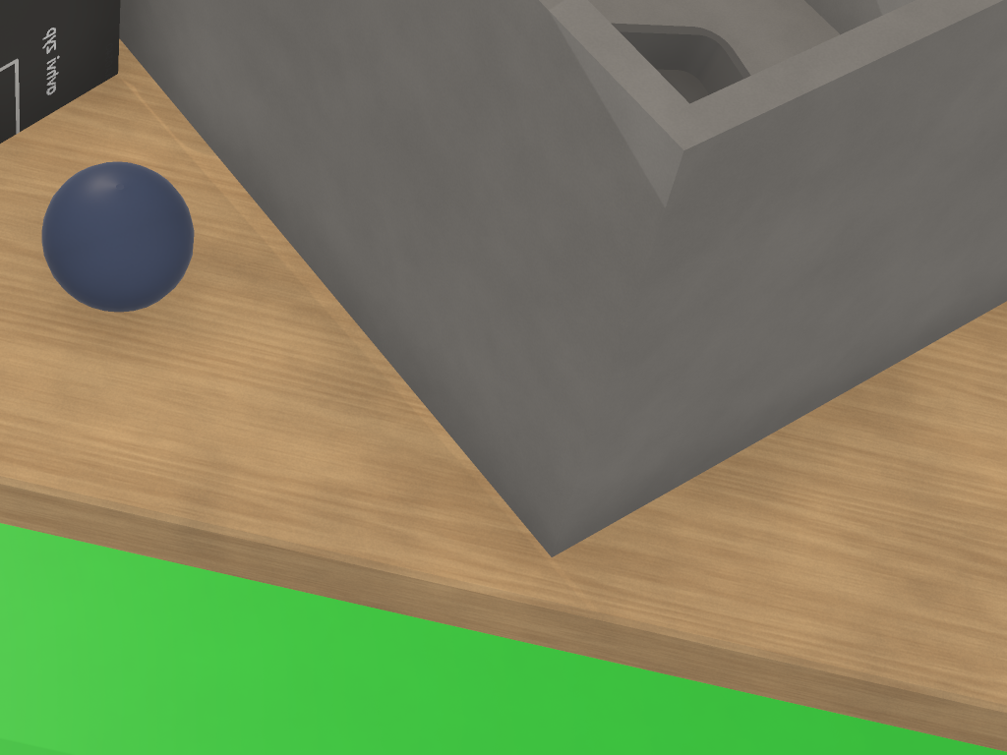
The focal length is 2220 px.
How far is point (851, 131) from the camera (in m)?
0.709
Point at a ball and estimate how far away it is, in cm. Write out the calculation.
Pixel: (117, 237)
Edges: (43, 230), (193, 243)
Size in the image = √((193 − 43)² + (243 − 230)²) = 151 px
Actual size ≈ 5.5 cm
Distance from the camera = focal length × actual size / size in the image = 2220 × 5.5 / 151 = 80.9 cm
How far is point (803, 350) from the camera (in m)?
0.825
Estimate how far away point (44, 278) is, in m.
0.859
